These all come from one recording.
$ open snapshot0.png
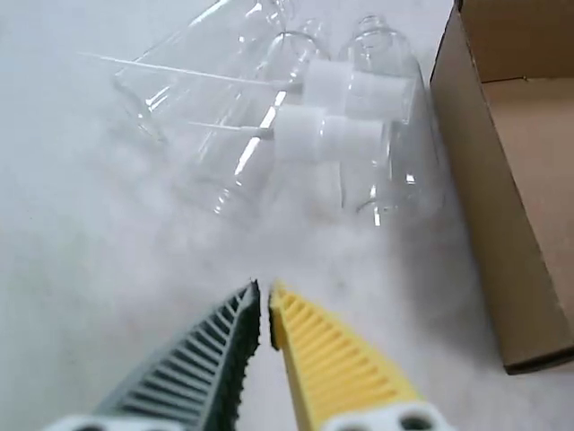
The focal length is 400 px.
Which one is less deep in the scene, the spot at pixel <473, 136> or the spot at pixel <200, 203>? the spot at pixel <473, 136>
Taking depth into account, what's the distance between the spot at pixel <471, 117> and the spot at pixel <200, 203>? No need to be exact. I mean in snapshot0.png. approximately 13 centimetres
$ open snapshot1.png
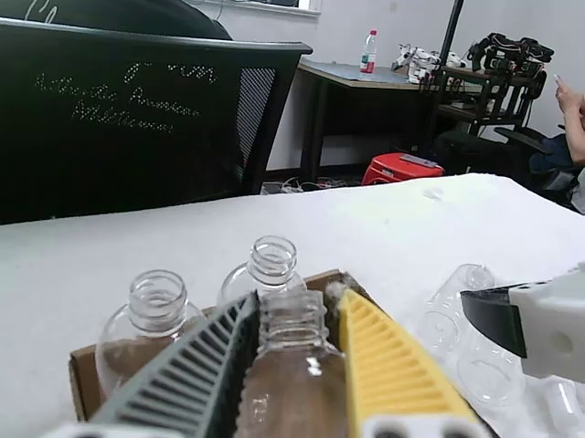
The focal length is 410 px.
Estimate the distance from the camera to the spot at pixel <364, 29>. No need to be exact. approximately 212 centimetres
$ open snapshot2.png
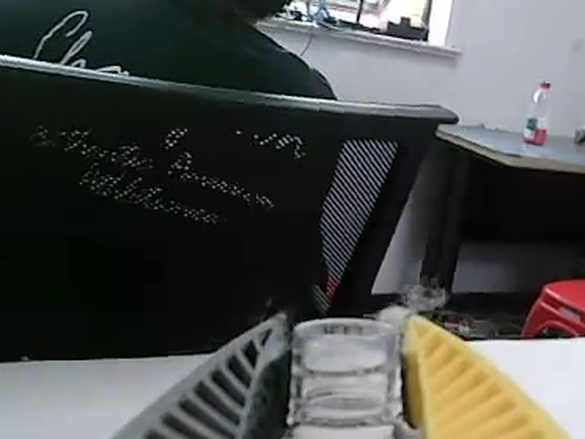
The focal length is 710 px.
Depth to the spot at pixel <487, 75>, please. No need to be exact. approximately 232 centimetres
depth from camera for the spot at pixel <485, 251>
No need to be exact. approximately 217 centimetres
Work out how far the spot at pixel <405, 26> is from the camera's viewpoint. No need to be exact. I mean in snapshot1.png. approximately 220 centimetres
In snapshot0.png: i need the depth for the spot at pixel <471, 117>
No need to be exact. approximately 17 centimetres
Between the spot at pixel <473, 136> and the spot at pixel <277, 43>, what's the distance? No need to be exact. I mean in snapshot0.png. approximately 14 centimetres
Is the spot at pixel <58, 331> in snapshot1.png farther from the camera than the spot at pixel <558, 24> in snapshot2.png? no
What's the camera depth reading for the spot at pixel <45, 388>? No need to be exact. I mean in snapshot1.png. approximately 25 centimetres
